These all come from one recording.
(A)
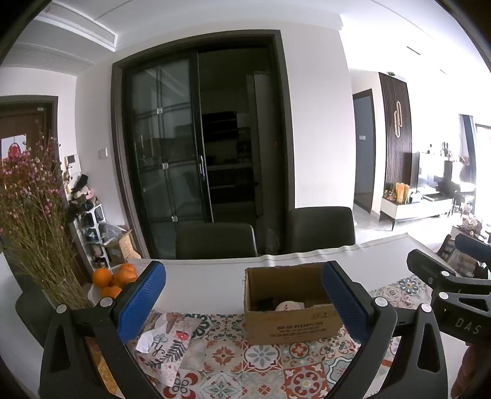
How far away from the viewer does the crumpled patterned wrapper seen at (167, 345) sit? around 0.33 m
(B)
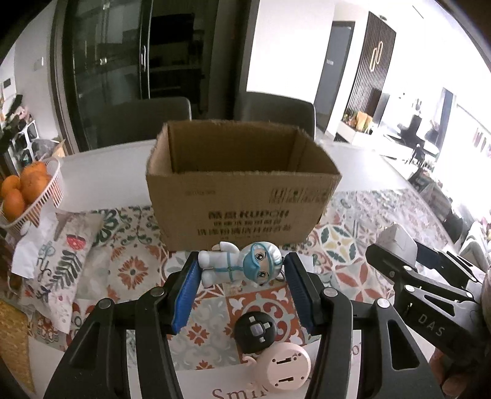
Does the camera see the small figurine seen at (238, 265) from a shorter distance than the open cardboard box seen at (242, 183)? yes
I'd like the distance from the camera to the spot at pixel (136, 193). around 0.36 m
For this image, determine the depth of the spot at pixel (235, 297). around 0.25 m
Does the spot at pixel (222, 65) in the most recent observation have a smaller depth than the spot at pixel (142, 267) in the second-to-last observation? no
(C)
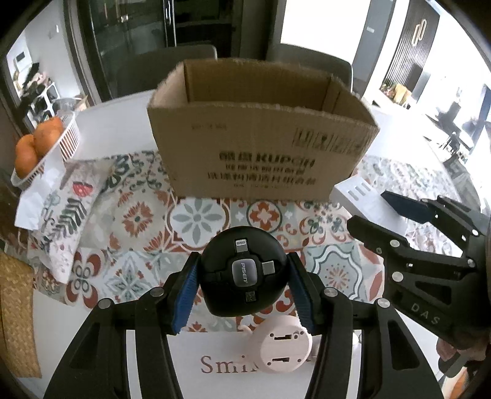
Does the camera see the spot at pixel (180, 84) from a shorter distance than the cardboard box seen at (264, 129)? no
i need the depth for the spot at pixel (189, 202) around 0.26 m
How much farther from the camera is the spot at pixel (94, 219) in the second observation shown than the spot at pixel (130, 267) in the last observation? 0.05 m
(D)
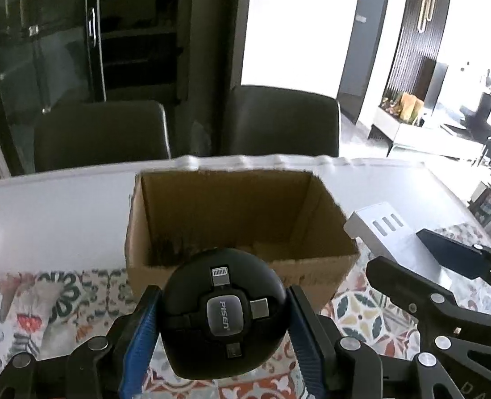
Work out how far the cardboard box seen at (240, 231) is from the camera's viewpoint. around 0.42 m
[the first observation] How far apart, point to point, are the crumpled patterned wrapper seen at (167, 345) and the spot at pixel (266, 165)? around 1.58 m
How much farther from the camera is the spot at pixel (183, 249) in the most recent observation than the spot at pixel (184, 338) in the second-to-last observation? 0.22 m
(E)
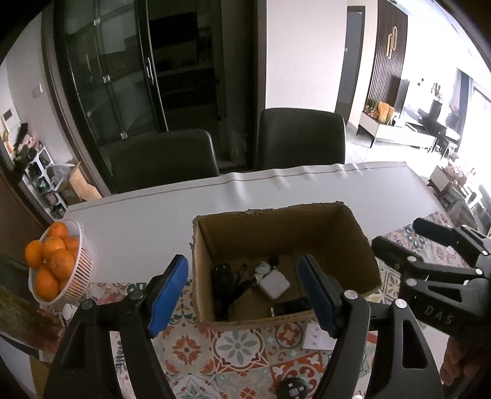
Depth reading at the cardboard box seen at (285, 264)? around 0.36 m
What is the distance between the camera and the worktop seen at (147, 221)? around 0.45 m
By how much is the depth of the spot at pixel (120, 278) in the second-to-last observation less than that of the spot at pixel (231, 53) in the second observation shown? 0.73 m
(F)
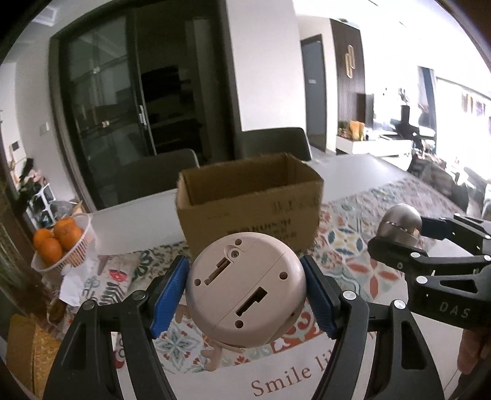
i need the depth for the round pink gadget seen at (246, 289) around 0.09 m
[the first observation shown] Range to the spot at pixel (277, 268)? around 0.46 m
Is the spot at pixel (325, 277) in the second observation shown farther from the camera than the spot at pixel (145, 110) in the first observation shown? no
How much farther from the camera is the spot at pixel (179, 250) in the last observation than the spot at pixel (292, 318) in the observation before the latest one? 0.23 m
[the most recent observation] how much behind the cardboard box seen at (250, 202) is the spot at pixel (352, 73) around 1.69 m
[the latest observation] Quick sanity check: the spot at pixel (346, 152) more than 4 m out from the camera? no
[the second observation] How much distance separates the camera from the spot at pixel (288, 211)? around 0.24 m
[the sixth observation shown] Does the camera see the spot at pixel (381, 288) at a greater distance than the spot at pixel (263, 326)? yes
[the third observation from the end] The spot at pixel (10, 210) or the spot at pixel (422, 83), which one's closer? the spot at pixel (10, 210)
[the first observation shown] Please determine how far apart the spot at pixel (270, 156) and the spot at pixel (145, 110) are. around 1.24 m
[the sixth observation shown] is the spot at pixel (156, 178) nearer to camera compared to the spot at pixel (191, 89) yes
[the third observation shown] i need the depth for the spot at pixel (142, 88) around 0.47 m
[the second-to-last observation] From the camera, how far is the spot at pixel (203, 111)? around 2.58 m
